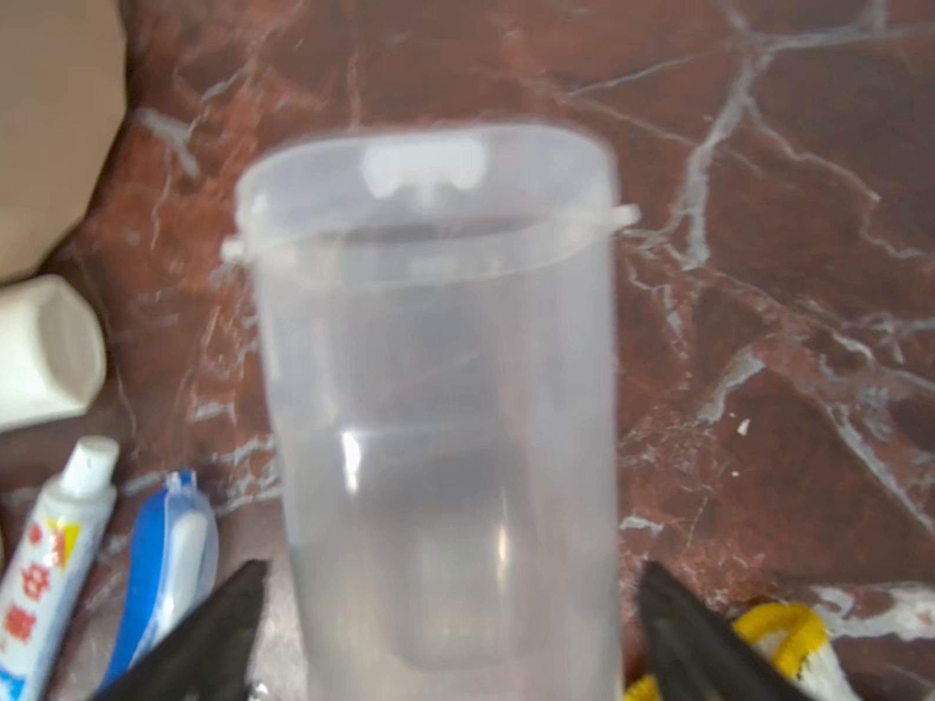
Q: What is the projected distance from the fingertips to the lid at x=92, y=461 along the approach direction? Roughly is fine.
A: 3 cm.
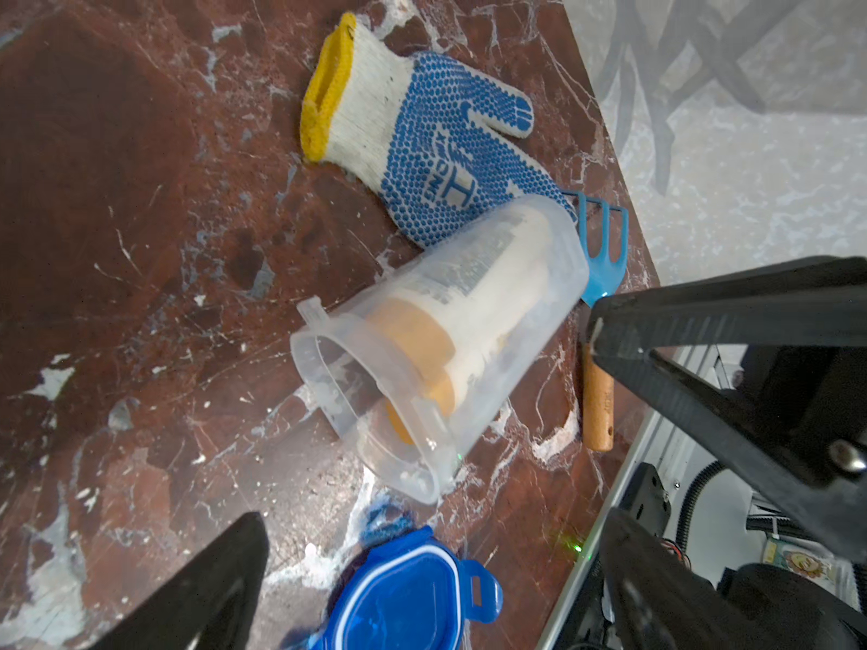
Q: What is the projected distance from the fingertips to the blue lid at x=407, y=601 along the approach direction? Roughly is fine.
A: 5 cm.
